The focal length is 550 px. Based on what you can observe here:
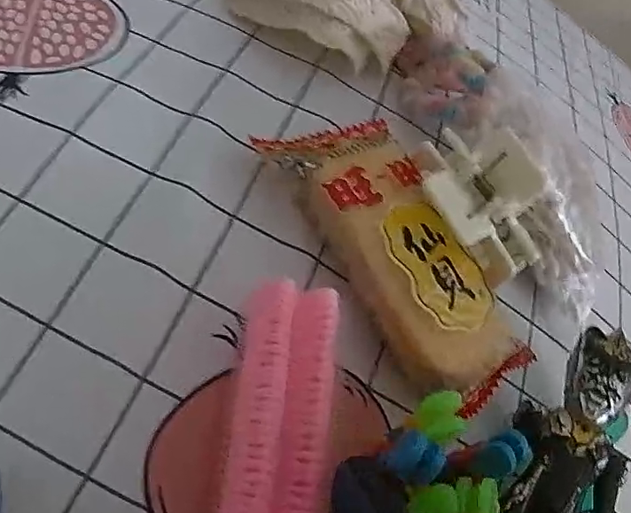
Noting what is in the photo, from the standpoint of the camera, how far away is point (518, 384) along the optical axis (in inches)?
7.15

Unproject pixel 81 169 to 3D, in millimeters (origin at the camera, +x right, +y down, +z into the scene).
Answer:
(-69, -28, 152)

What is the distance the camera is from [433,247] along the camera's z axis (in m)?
0.156

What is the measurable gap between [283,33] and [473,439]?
173 millimetres

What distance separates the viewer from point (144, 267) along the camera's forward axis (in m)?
0.145

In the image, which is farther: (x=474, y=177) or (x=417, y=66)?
(x=417, y=66)

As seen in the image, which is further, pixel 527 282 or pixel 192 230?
pixel 527 282

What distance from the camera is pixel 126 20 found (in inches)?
7.57

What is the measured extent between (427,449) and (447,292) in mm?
51

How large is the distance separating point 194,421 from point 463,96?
0.159 meters

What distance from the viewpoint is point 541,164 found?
0.165 m

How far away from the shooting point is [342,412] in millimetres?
148

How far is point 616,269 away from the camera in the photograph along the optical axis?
24.4 cm

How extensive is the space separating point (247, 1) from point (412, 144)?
0.286 ft

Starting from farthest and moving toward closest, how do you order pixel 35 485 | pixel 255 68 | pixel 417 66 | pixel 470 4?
pixel 470 4, pixel 417 66, pixel 255 68, pixel 35 485

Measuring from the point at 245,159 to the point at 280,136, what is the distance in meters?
0.019

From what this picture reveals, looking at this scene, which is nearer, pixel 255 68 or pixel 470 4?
pixel 255 68

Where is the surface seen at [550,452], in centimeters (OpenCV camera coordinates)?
(7.0, 5.1, 13.8)

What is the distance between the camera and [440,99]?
211mm

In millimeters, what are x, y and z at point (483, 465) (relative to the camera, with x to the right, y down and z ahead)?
(42, 46, 117)

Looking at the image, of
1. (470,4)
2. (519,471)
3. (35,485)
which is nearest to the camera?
(35,485)

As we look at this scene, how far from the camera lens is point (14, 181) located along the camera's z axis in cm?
14.1

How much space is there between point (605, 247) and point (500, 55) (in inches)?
4.86
